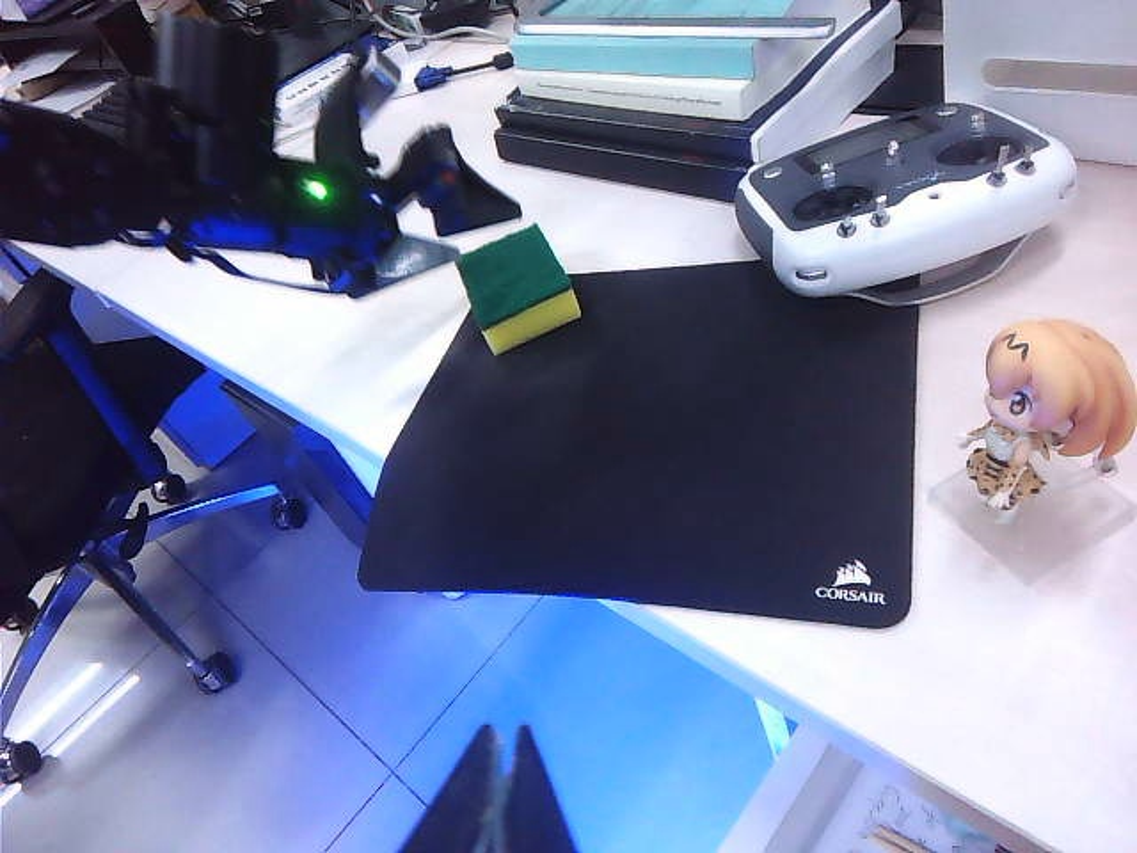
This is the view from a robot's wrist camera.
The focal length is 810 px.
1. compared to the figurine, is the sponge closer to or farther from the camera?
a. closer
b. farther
b
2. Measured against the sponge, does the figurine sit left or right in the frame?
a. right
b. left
a
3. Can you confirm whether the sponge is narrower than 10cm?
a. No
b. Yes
b
